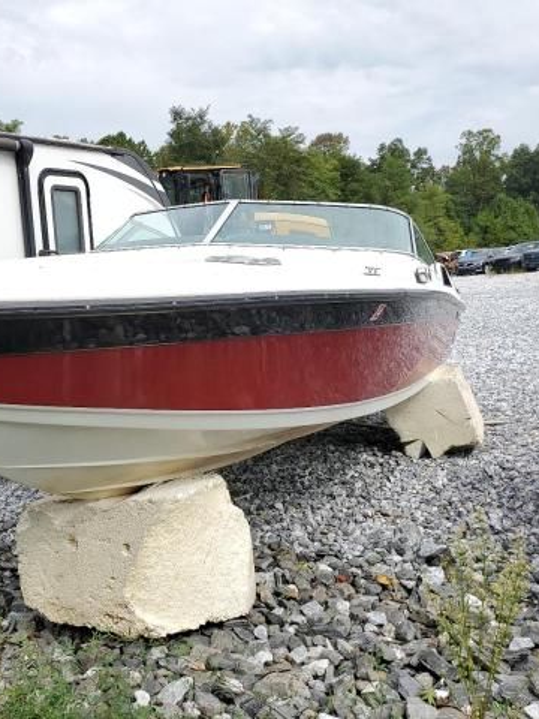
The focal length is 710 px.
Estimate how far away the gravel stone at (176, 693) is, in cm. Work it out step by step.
Edge pixels: (162, 705), (190, 677)
Actual span ~ 15.5 cm
Apparent span = sqrt((190 - 162)**2 + (705 - 677)**2) = 40 px
Distance from the camera = focal length * actual span / apparent span = 710 * 15.5 / 40 = 275.1 cm
